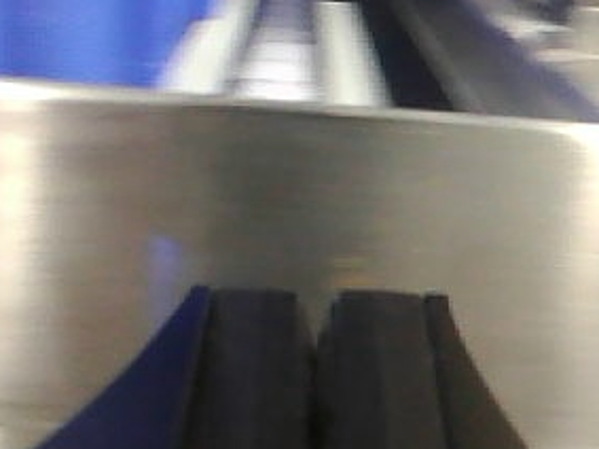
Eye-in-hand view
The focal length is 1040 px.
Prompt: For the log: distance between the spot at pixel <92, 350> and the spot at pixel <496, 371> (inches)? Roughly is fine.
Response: Approximately 3 inches.

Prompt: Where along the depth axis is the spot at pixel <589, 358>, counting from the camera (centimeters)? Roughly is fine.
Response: Approximately 21 centimeters.

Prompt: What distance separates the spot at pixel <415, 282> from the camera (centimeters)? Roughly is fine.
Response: Approximately 20 centimeters.

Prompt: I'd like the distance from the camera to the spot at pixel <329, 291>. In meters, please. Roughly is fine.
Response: Approximately 0.20 meters.

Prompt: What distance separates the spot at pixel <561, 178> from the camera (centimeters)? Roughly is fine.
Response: Approximately 19 centimeters.

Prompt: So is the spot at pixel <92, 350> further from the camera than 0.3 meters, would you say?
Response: Nope.

